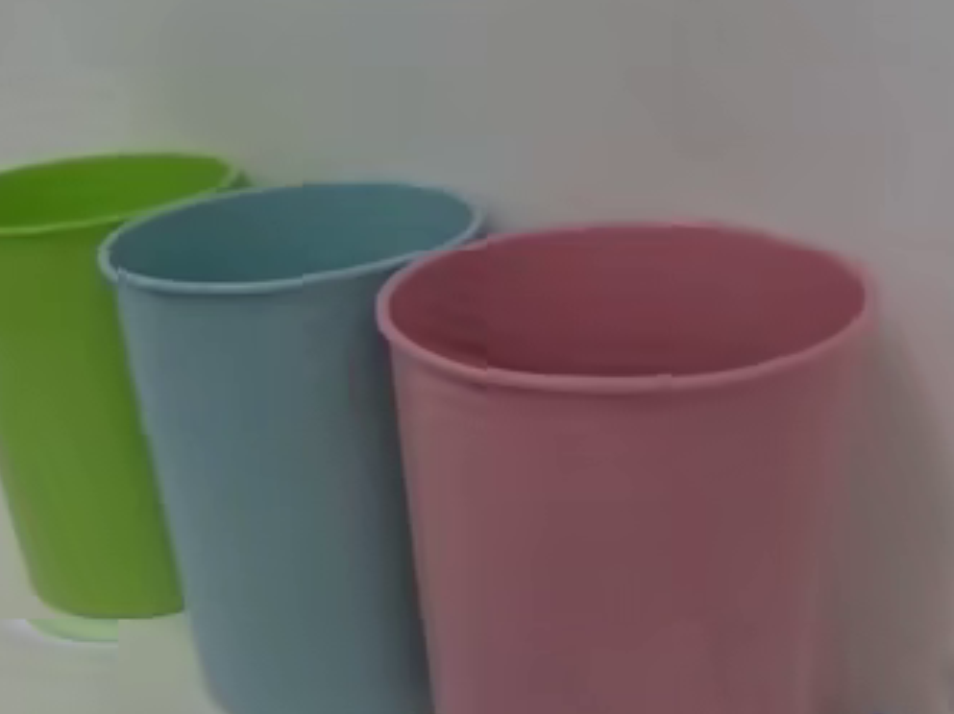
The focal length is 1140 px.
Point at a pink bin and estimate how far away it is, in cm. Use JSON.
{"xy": [621, 502], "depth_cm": 32.7}
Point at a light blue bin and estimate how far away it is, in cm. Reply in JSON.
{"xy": [260, 367], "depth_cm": 42.8}
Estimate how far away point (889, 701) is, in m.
0.476
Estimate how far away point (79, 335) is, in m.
0.536
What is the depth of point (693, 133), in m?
0.439
